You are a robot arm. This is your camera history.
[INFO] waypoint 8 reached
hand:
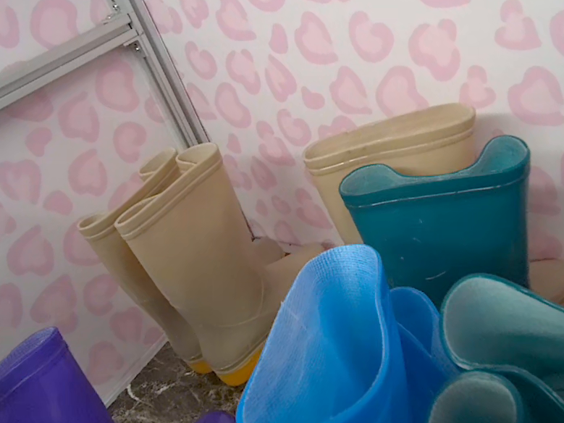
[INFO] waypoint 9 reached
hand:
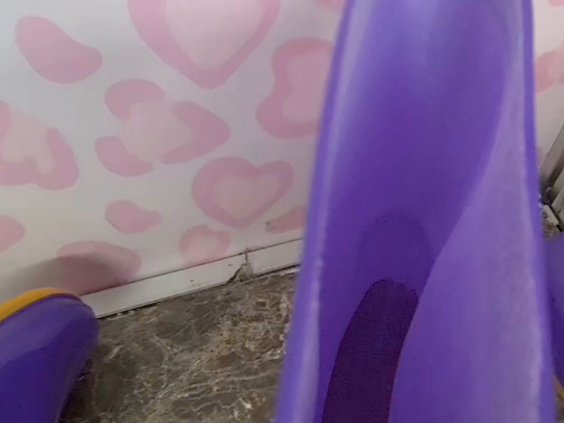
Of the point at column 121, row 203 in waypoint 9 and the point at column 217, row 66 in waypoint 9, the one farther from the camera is the point at column 121, row 203 in waypoint 9.
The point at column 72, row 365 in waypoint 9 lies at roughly 30.6 centimeters from the camera.
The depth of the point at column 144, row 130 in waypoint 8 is 82.0 centimeters.
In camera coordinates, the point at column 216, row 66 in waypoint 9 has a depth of 28.6 centimeters.
